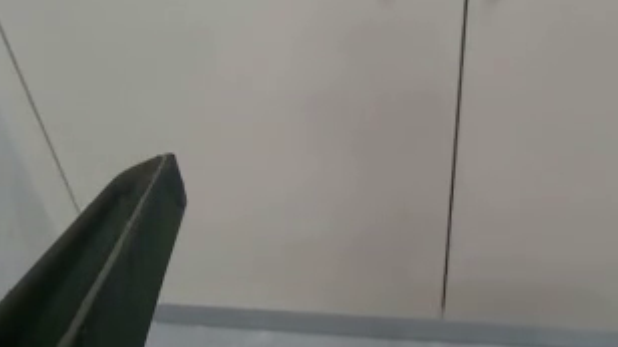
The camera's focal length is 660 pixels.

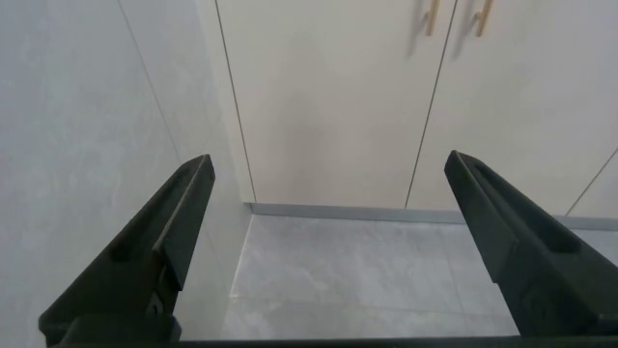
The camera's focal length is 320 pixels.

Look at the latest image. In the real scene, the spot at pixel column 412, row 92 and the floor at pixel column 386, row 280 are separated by 44 centimeters, point to point.
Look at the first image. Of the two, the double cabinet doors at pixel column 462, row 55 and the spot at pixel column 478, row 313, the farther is the spot at pixel column 478, row 313.
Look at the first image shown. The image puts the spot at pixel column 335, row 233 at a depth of 64 centimeters.
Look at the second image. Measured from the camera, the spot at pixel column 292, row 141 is 66 centimeters away.
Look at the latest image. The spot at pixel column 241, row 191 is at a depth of 77 centimeters.
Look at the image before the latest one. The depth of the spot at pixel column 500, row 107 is 51 centimeters.
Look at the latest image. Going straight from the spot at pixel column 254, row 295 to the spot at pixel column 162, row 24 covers 58 centimeters.
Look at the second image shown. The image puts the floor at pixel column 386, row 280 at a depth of 75 centimeters.
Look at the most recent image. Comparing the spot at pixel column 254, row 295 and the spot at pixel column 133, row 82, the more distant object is the spot at pixel column 254, row 295.
